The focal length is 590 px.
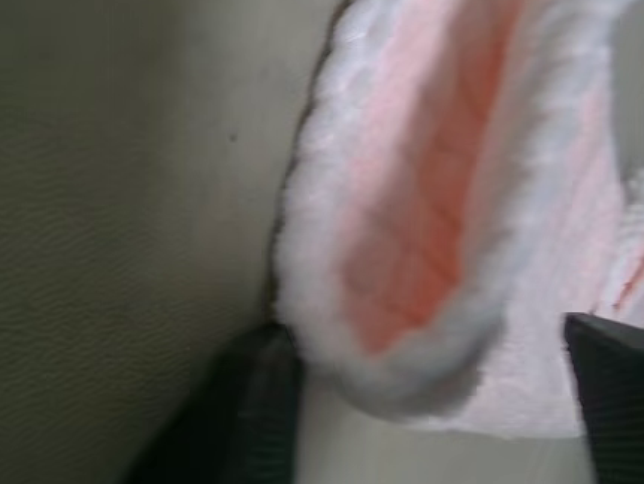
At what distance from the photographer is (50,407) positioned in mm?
71

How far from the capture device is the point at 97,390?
75 millimetres

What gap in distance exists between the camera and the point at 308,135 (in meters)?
0.092

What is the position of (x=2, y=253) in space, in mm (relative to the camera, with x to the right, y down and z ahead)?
(-33, 1, 65)

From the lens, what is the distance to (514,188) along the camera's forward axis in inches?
3.09

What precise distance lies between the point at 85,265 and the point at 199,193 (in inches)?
0.70

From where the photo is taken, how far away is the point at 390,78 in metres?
0.101

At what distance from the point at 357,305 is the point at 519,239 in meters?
0.030

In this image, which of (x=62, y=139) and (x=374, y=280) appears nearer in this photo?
(x=62, y=139)

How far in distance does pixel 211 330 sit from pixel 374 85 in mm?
48

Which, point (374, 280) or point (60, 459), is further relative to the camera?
point (374, 280)

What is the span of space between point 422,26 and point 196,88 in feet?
0.150

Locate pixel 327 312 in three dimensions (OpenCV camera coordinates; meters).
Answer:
(0.001, 0.011, 0.090)

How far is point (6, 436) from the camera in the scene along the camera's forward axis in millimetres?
68

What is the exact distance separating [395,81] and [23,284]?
66mm

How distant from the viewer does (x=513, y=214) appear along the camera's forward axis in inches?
3.00

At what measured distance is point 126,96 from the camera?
73 mm

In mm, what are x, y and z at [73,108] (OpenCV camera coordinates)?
(-27, -15, 68)

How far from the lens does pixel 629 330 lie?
87 millimetres

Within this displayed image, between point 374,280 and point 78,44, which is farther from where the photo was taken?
point 374,280
